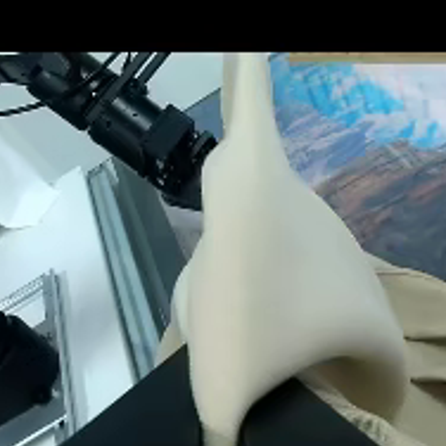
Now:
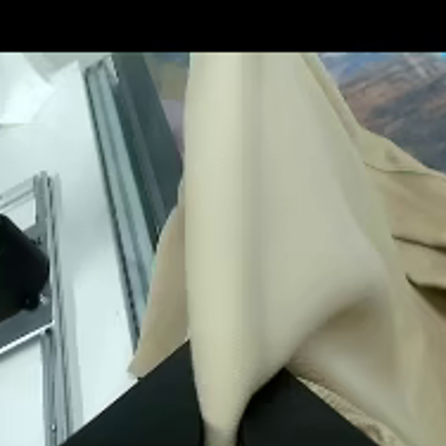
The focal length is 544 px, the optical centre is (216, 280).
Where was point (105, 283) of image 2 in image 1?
[114, 372]
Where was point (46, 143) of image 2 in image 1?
[52, 242]
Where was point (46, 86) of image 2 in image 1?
[51, 190]
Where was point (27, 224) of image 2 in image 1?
[36, 321]
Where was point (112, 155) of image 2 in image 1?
[115, 248]
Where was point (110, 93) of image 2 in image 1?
[111, 192]
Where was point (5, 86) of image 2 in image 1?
[13, 194]
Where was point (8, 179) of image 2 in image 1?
[18, 279]
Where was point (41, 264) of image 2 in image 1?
[52, 356]
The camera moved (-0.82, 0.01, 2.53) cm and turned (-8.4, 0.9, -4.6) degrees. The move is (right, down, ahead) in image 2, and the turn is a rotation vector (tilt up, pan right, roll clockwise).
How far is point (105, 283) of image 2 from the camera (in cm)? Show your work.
Match in image 1: (114, 372)
Lens distortion: small
With the camera's turn undone = (114, 372) rotated by (8.4, -0.9, 4.6) degrees = (103, 283)
Parallax in x = 103 − 105 = -2 px, too small to triangulate
Estimated depth ≈ 64.1 cm
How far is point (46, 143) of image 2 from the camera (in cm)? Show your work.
Match in image 1: (52, 242)
Lens distortion: small
With the camera's turn undone = (52, 242) rotated by (8.4, -0.9, 4.6) degrees = (46, 146)
Parallax in y = 146 − 143 = 3 px, too small to triangulate
Estimated depth ≈ 92.8 cm
